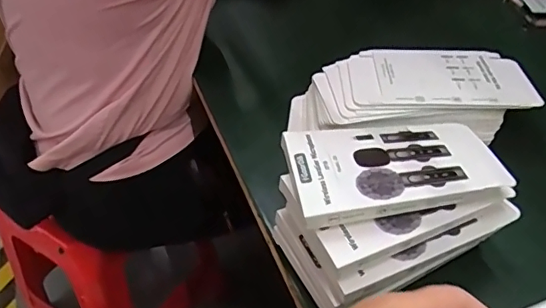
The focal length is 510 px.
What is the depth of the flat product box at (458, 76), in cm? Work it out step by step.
Edges: (349, 77), (529, 80)
True size: about 20.3 cm
Size in the image = sqrt((529 - 349)^2 + (80 - 77)^2) = 180 px
Depth = focal length * true size / size in the image = 510 * 20.3 / 180 = 57.5 cm
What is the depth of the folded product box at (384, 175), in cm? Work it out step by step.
Edges: (292, 182), (488, 146)
True size: about 16.2 cm
Size in the image = sqrt((488 - 292)^2 + (182 - 146)^2) = 199 px
Depth = focal length * true size / size in the image = 510 * 16.2 / 199 = 41.5 cm
